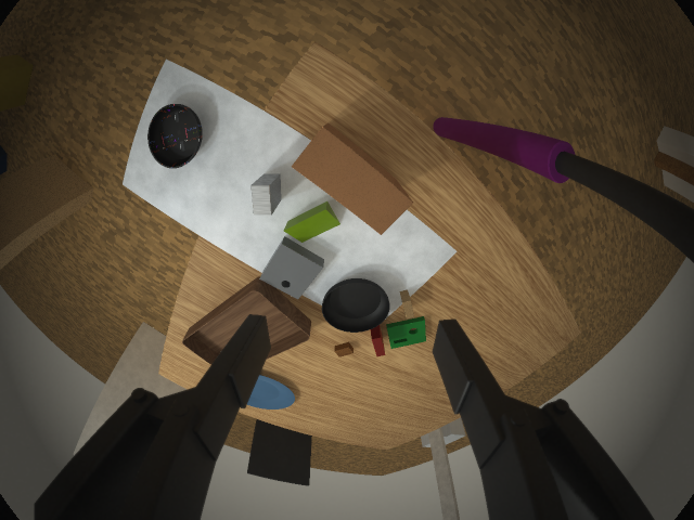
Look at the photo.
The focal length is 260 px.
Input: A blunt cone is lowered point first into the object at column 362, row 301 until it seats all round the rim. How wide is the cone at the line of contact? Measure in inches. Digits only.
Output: 5.5
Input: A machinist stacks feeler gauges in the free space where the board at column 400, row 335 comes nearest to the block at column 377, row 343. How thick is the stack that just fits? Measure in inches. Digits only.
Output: 0.6
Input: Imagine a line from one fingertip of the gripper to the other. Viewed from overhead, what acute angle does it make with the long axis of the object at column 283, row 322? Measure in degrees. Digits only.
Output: 36
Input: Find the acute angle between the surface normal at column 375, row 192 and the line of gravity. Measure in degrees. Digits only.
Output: 0
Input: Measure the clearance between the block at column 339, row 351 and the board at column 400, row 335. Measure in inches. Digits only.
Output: 3.7
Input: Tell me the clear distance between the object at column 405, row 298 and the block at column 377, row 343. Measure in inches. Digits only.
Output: 2.6
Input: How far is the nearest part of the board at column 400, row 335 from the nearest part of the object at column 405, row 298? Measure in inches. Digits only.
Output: 1.6
